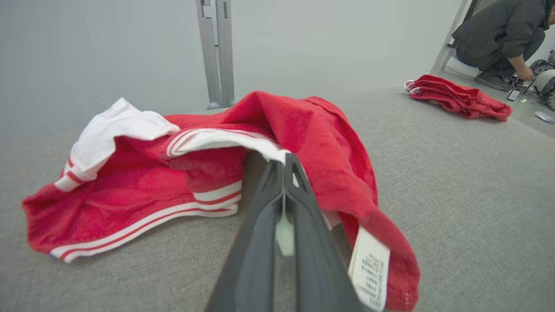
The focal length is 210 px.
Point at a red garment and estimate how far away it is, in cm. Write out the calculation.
Position in the image: (463, 100)
Edge pixels: (453, 112), (463, 86)
Apparent size = √((463 − 453)² + (112 − 86)²) = 28 px
Real size ≈ 4.9 cm
Depth = focal length × real size ÷ apparent size = 210 × 4.9 ÷ 28 = 36.8 cm
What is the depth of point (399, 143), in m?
0.292
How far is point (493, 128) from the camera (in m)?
0.371
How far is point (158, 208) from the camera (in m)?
0.174
